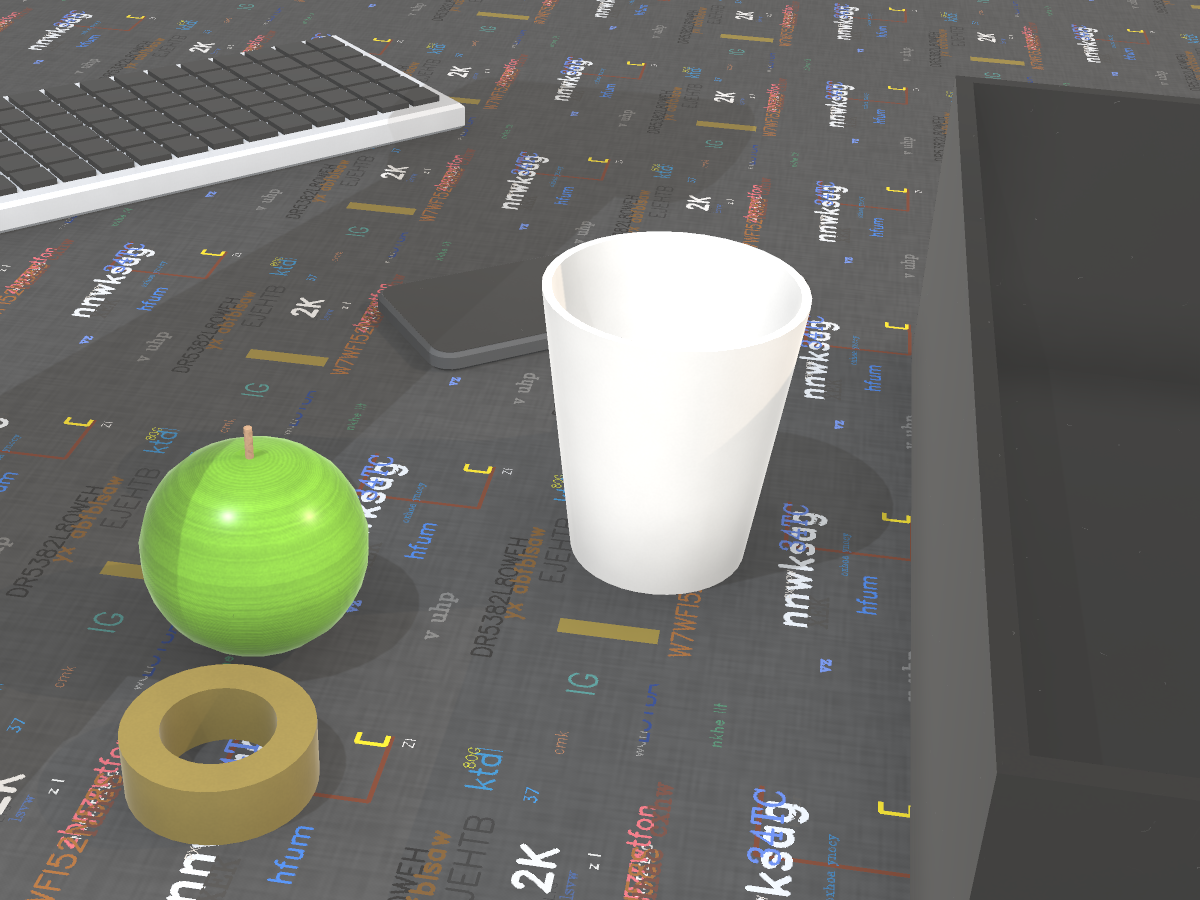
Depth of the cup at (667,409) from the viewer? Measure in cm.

53.1

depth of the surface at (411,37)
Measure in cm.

104.6

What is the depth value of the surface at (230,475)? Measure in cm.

51.4

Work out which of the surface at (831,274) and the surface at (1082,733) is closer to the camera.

surface at (1082,733)

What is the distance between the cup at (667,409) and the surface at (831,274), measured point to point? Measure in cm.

28.4

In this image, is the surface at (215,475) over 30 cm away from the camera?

Yes

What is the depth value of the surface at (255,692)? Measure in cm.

49.8

